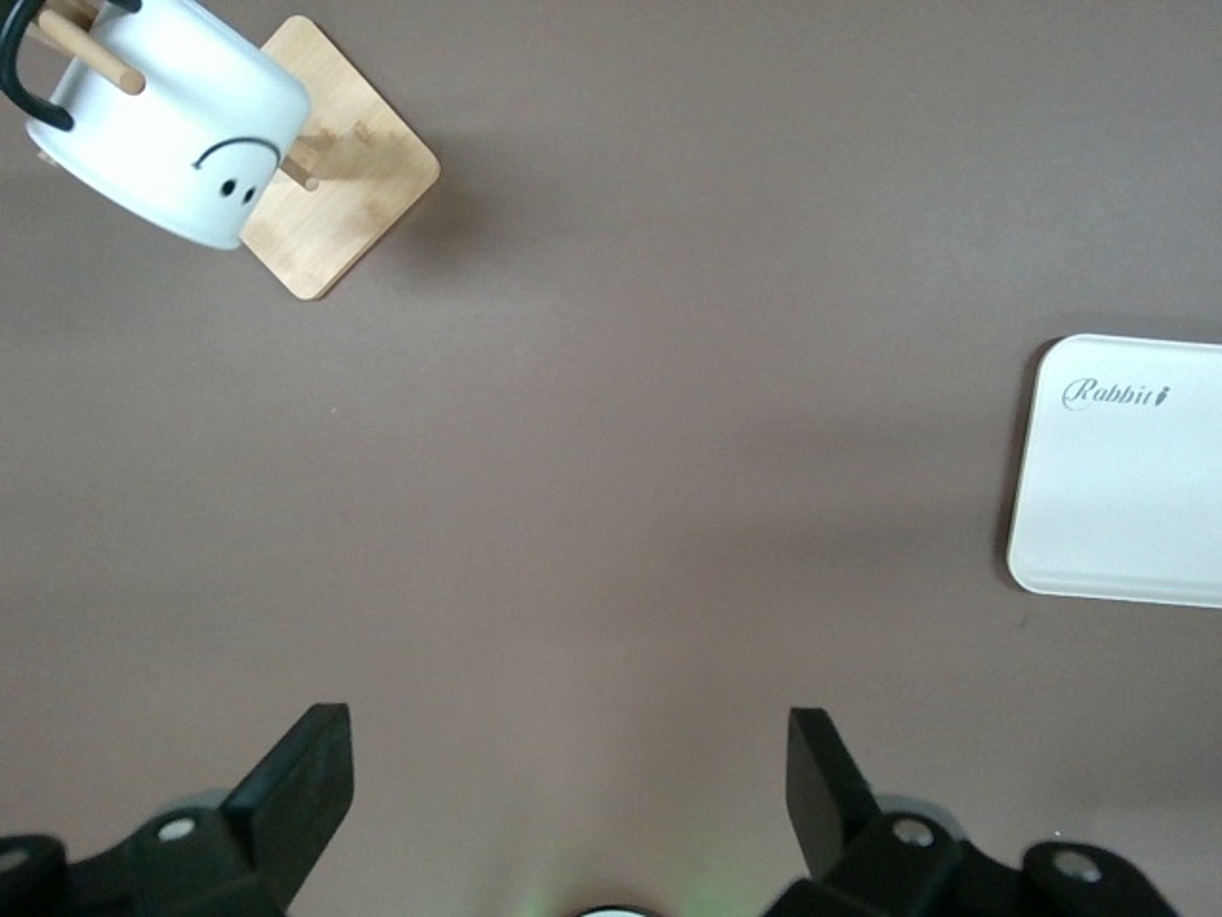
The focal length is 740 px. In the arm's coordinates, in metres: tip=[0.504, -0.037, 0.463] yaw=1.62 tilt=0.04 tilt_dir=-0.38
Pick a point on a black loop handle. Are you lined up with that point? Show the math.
Black loop handle: at (52, 113)
Where the gripper would land: (614, 471)
Error right in the picture: about -0.219 m
Error up in the picture: about 0.192 m
Picture right, in the arm's axes = (cos(yaw), sin(yaw)) = (cos(1.62), sin(1.62)) = (-0.049, 0.999)
Picture up, in the arm's axes = (-sin(yaw), cos(yaw)) = (-0.999, -0.049)
Move = error right * picture right + error up * picture up = -0.219 * (-0.049, 0.999) + 0.192 * (-0.999, -0.049) = (-0.181, -0.228) m
New position = tip + move = (0.504, -0.037) + (-0.181, -0.228) = (0.323, -0.265) m
Length of the move = sqrt((-0.181)^2 + (-0.228)^2) = 0.291 m
Lined up (within 0.02 m)? 0.291 >= 0.02, so no
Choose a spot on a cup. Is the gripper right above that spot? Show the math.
Cup: at (188, 151)
Where the gripper would land: (614, 471)
Error right in the picture: about -0.170 m
Error up in the picture: about 0.180 m
Picture right, in the arm's axes = (cos(yaw), sin(yaw)) = (cos(1.62), sin(1.62)) = (-0.049, 0.999)
Picture up, in the arm's axes = (-sin(yaw), cos(yaw)) = (-0.999, -0.049)
Move = error right * picture right + error up * picture up = -0.170 * (-0.049, 0.999) + 0.180 * (-0.999, -0.049) = (-0.171, -0.179) m
New position = tip + move = (0.504, -0.037) + (-0.171, -0.179) = (0.333, -0.216) m
Length of the move = sqrt((-0.171)^2 + (-0.179)^2) = 0.248 m
Lined up (within 0.02 m)? 0.248 >= 0.02, so no
